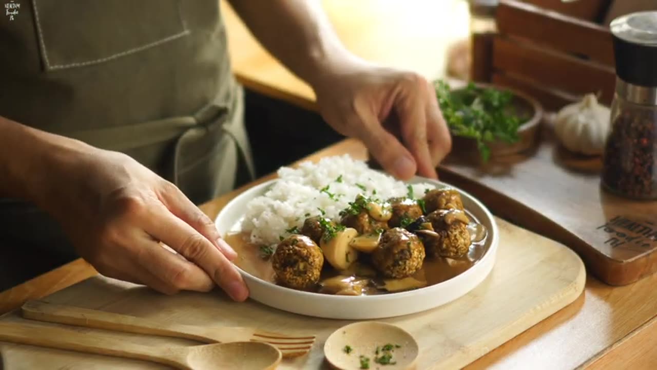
Kindly provide the distance between the veggie ball at column 297, row 262 and the round wooden dish at column 523, row 131.
(a) 15 in (b) 8 in
-> (a) 15 in
What's the depth to the sliced mushroom at column 344, row 285?
(a) 131 in (b) 39 in (c) 71 in
-> (b) 39 in
Would a 3 in slot accommodate the veggie ball at column 297, row 262 widthwise?
(a) No (b) Yes
-> (b) Yes
Longest dimension, the sliced mushroom at column 344, row 285 vs the wooden fork at column 163, row 327: which is greater?
(a) the sliced mushroom (b) the wooden fork
-> (b) the wooden fork
